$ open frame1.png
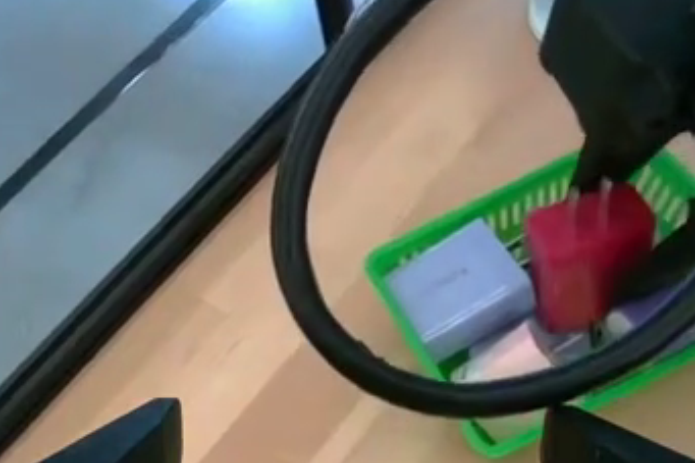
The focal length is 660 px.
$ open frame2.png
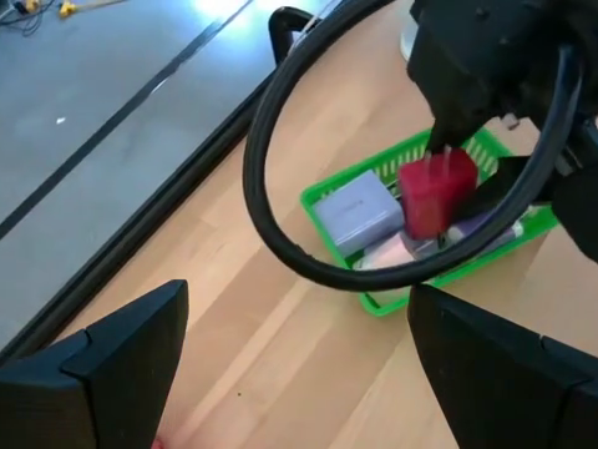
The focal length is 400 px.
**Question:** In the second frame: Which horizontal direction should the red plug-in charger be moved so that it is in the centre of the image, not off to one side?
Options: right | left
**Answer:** left

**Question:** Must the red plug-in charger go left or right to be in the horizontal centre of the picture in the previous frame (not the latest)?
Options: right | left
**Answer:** left

